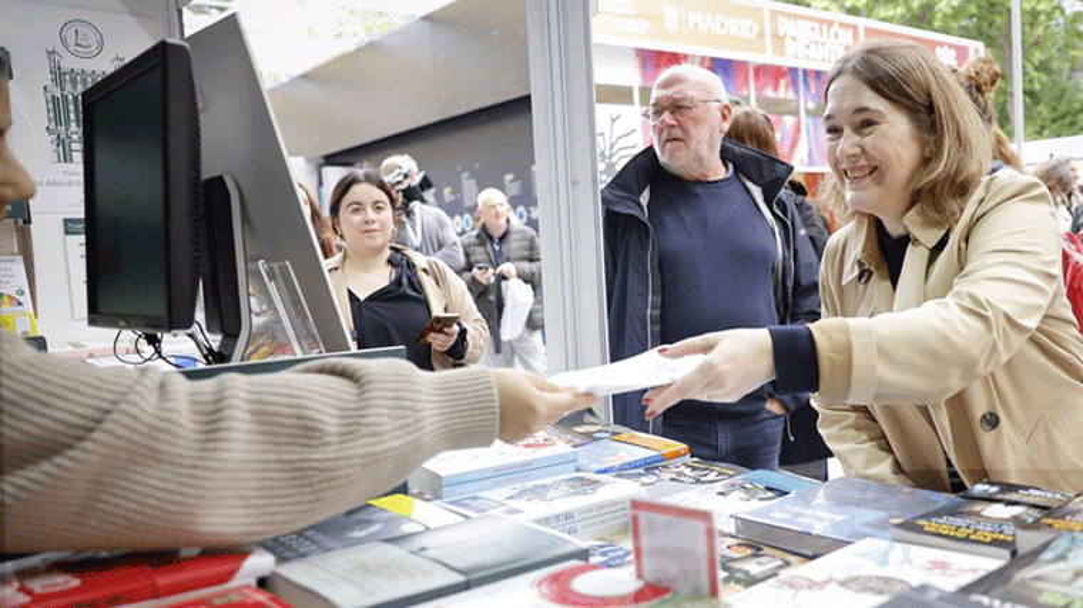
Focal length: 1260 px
Please report the distance between the lens and the monitor stand. (in centimeters) 212 cm
Figure out the length of the book cover at x=834, y=514. (in centimeters) 31 cm
If you measured straight from the computer monitor at x=197, y=202 to the dark trousers at x=728, y=437 with a ruler, what would you get in centimeters? 167 cm
